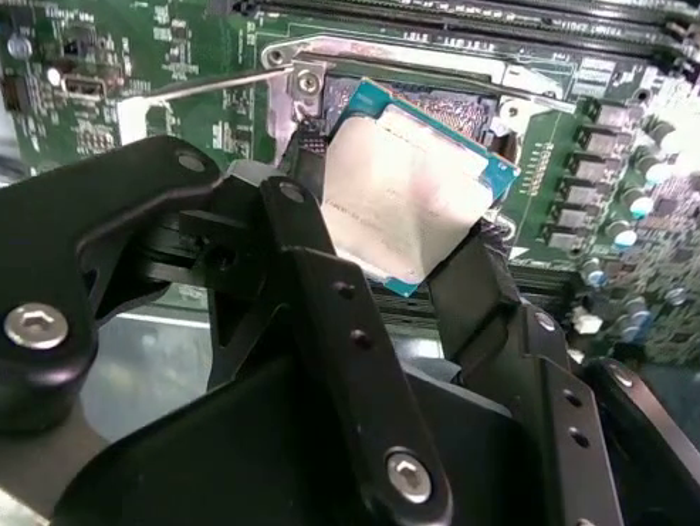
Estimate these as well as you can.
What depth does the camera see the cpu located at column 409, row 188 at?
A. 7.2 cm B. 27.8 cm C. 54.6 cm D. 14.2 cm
D.
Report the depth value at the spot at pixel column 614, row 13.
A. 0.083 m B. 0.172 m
B.
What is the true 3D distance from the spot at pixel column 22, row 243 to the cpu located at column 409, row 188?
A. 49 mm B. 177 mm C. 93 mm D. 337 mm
C.
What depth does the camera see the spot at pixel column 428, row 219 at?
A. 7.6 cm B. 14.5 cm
B.
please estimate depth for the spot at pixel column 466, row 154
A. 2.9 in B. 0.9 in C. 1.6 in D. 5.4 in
D.
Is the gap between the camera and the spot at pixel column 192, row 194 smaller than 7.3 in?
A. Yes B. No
A.
